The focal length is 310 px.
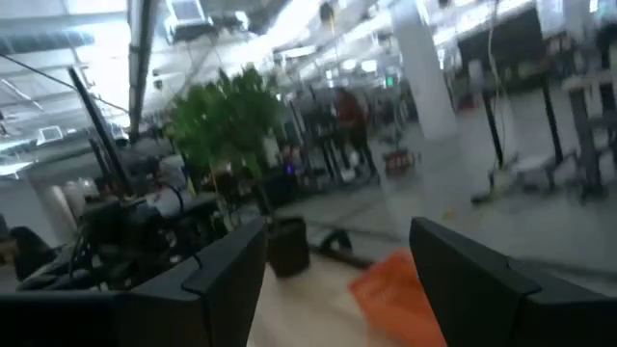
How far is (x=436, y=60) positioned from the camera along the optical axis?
398.4 centimetres

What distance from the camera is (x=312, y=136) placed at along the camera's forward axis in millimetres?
4856

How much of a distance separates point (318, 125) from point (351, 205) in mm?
1484

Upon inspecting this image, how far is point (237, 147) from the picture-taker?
0.62 m

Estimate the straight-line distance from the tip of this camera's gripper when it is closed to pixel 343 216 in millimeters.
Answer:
3534

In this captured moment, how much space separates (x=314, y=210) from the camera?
4.25 metres

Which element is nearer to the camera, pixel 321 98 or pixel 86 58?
pixel 86 58

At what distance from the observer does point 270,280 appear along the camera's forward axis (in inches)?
26.07

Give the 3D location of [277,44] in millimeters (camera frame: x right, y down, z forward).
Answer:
(-471, -1905, 4542)

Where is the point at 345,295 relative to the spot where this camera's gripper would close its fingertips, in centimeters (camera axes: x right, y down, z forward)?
(4.9, 17.9, 40.6)

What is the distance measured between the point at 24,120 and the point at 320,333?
4528 mm

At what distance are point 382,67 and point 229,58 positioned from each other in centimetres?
203.6

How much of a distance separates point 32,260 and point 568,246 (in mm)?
4095

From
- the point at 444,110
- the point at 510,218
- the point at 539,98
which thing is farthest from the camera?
the point at 444,110

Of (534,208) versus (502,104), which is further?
(502,104)

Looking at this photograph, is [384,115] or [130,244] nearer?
[130,244]

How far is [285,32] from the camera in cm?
444.1

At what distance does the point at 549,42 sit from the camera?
99.96 inches

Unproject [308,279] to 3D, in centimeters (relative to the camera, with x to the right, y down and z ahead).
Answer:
(-0.1, 20.3, 61.4)

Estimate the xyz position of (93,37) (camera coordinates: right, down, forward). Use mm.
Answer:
(-2313, -1481, 3309)

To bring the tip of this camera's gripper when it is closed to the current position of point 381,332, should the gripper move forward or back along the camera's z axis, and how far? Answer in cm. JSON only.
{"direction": "forward", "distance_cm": 29.4}

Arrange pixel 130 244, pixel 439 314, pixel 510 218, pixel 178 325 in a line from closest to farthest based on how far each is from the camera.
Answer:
pixel 178 325 < pixel 439 314 < pixel 130 244 < pixel 510 218

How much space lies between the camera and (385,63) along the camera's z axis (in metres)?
4.23

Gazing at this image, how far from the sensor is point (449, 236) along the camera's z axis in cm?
8.7

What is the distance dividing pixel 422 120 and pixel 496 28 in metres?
1.67

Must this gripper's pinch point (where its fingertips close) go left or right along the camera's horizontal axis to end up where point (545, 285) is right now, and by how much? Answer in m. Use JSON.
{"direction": "right", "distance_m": 0.035}

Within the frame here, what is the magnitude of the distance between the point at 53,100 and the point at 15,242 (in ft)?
5.65
